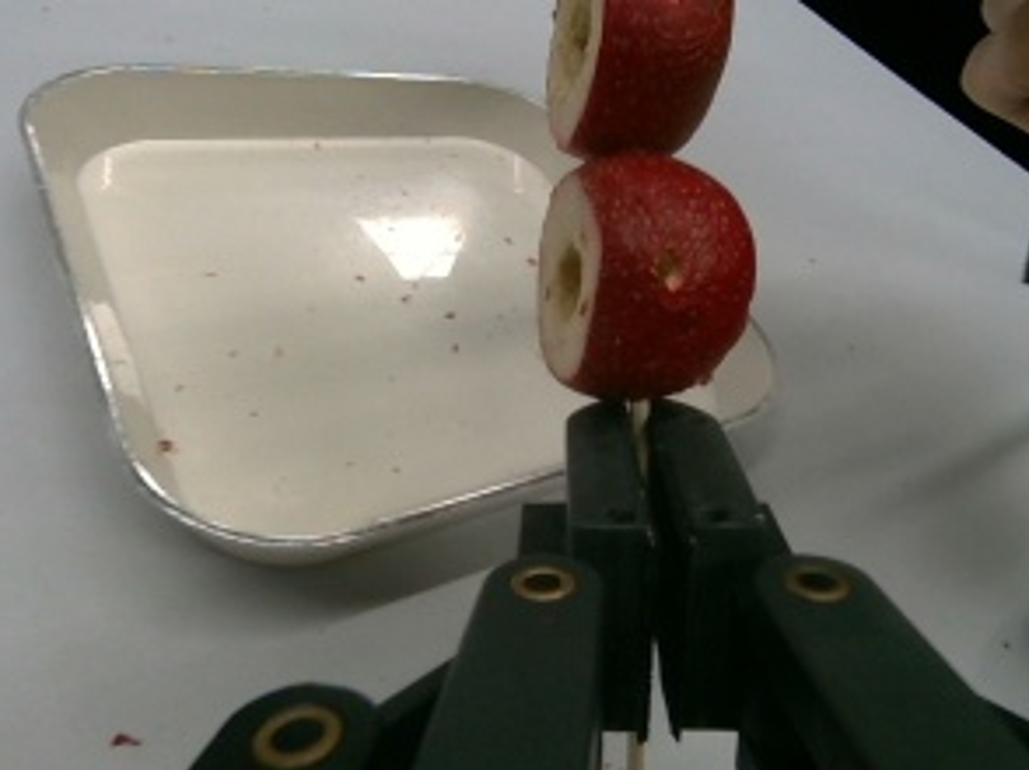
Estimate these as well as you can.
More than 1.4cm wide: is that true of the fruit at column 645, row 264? Yes
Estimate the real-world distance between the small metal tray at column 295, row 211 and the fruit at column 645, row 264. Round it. 14cm
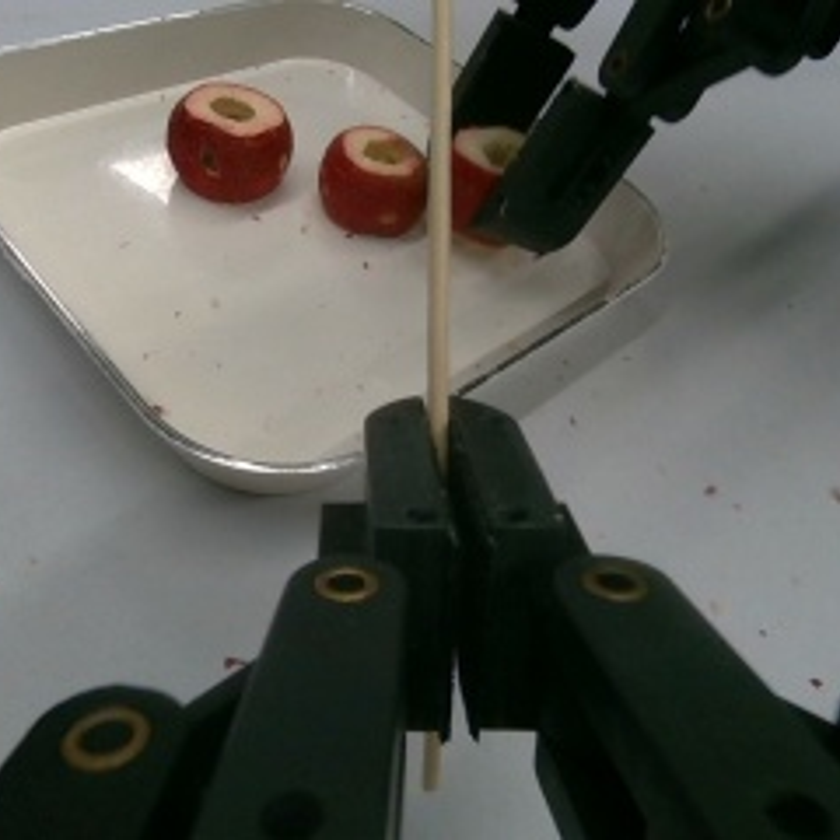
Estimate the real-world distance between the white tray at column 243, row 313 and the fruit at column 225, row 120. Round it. 5cm
